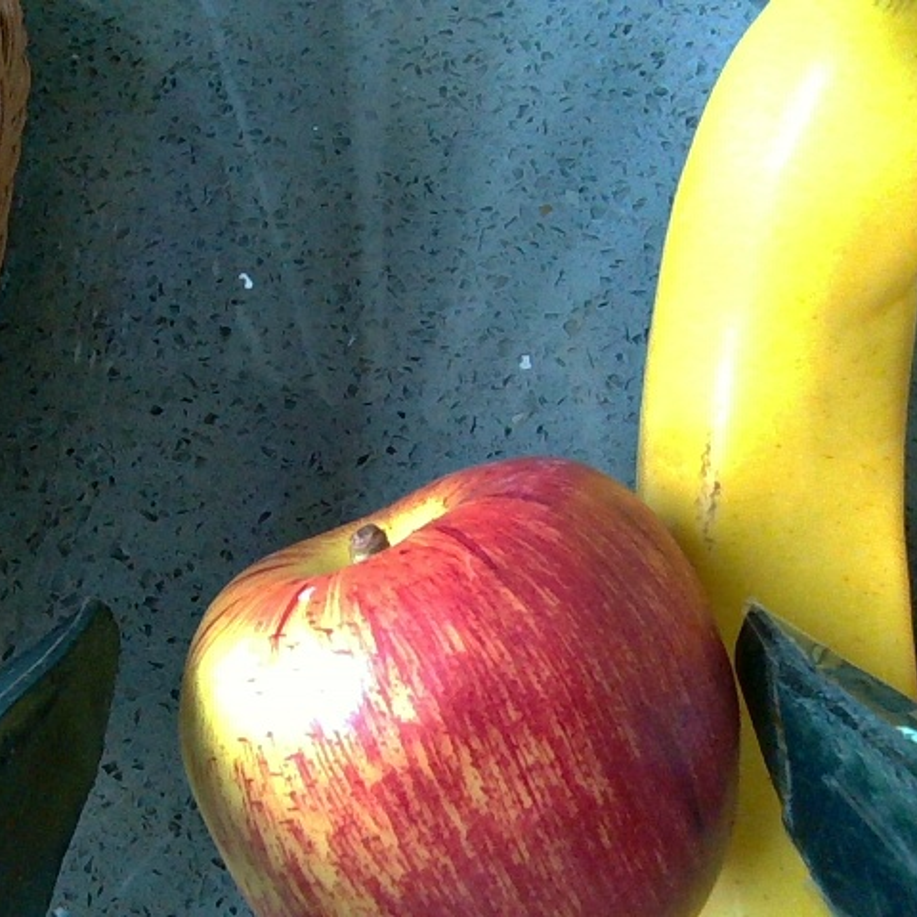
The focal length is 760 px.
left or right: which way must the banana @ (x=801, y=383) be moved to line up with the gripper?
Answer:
Left
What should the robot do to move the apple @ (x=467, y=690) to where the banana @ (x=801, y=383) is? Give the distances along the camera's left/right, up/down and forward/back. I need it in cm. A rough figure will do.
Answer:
Right: 6 centimeters, up: 4 centimeters and forward: 4 centimeters
